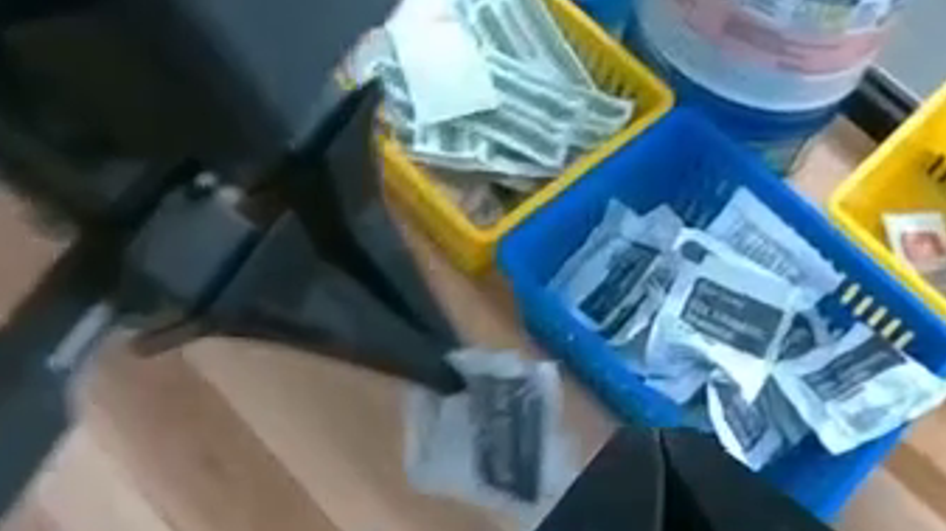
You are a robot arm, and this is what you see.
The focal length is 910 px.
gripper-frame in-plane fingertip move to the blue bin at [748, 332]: right by 50 mm, then down by 73 mm
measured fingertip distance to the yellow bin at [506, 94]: 295 mm
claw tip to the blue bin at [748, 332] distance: 236 mm
